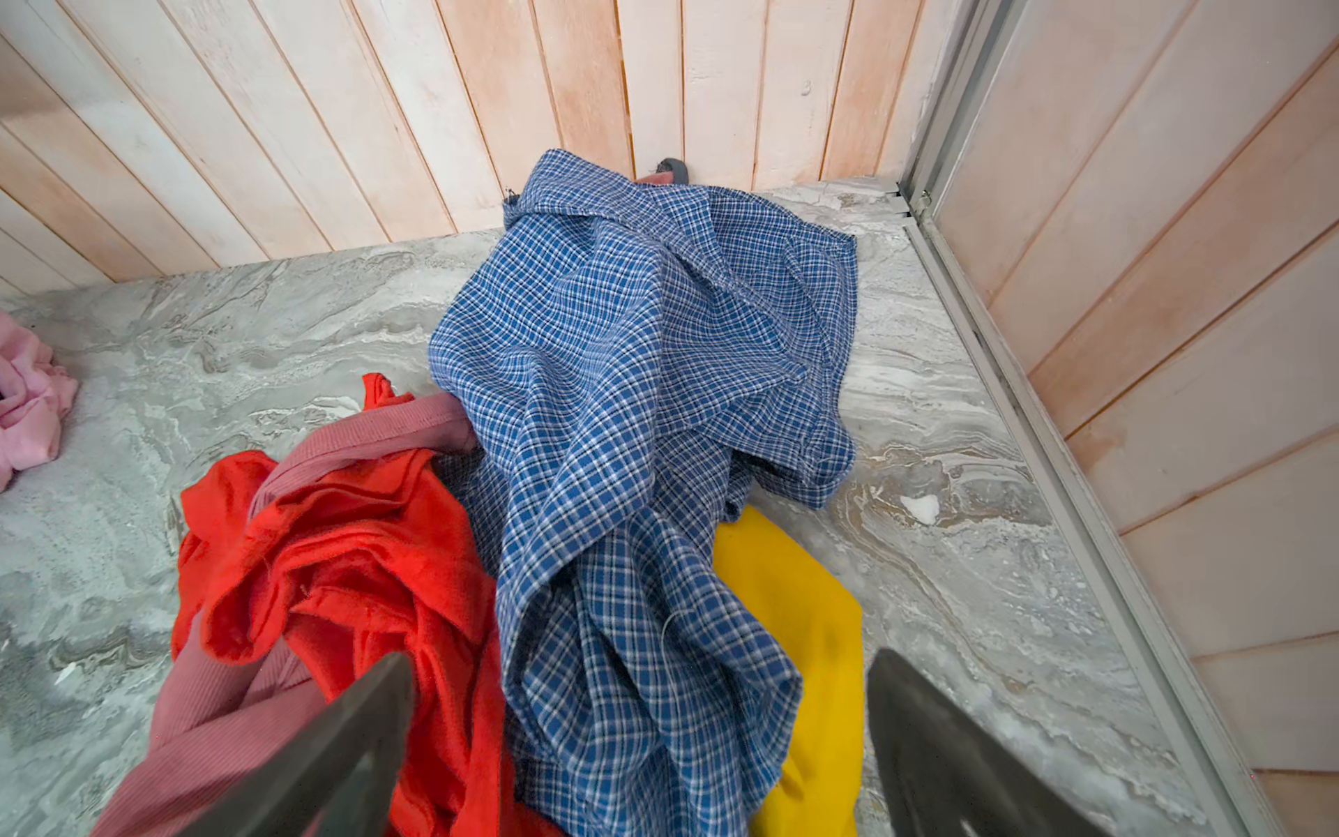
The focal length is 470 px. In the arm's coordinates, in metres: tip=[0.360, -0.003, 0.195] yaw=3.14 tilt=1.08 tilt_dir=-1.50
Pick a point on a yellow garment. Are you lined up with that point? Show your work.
Yellow garment: pixel (783, 585)
Where the gripper would land if it went straight down: (662, 707)
Offset right in the image ≈ 0.054 m
Offset up in the image ≈ 0.049 m
Image right, in the arm's axes = (cos(yaw), sin(yaw)) = (cos(3.14), sin(3.14)) = (-1.000, 0.002)
Image up, in the arm's axes = (-sin(yaw), cos(yaw)) = (-0.002, -1.000)
Move = offset right × image right + offset up × image up = 0.054 × (-1.000, 0.002) + 0.049 × (-0.002, -1.000) = (-0.054, -0.049) m
Target = tip + move = (0.360, -0.003) + (-0.054, -0.049) = (0.306, -0.052) m
Distance to move = √((-0.054)² + (-0.049)²) = 0.073 m
Lined up (within 0.02 m)? 0.073 ≥ 0.02, so no
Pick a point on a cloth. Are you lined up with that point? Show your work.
Cloth: pixel (639, 350)
Where the gripper would land if it went straight down: (662, 707)
Offset right in the image ≈ -0.003 m
Offset up in the image ≈ 0.119 m
Image right, in the arm's axes = (cos(yaw), sin(yaw)) = (cos(3.14), sin(3.14)) = (-1.000, 0.002)
Image up, in the arm's axes = (-sin(yaw), cos(yaw)) = (-0.002, -1.000)
Move = offset right × image right + offset up × image up = -0.003 × (-1.000, 0.002) + 0.119 × (-0.002, -1.000) = (0.003, -0.119) m
Target = tip + move = (0.360, -0.003) + (0.003, -0.119) = (0.363, -0.122) m
Distance to move = √(0.003² + (-0.119)²) = 0.119 m
Lined up (within 0.02 m)? 0.119 ≥ 0.02, so no
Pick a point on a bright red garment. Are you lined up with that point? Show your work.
Bright red garment: pixel (351, 570)
Where the gripper would land if it went straight down: (662, 707)
Offset right in the image ≈ -0.116 m
Offset up in the image ≈ 0.044 m
Image right, in the arm's axes = (cos(yaw), sin(yaw)) = (cos(3.14), sin(3.14)) = (-1.000, 0.002)
Image up, in the arm's axes = (-sin(yaw), cos(yaw)) = (-0.002, -1.000)
Move = offset right × image right + offset up × image up = -0.116 × (-1.000, 0.002) + 0.044 × (-0.002, -1.000) = (0.116, -0.044) m
Target = tip + move = (0.360, -0.003) + (0.116, -0.044) = (0.476, -0.047) m
Distance to move = √(0.116² + (-0.044)²) = 0.124 m
Lined up (within 0.02 m)? 0.124 ≥ 0.02, so no
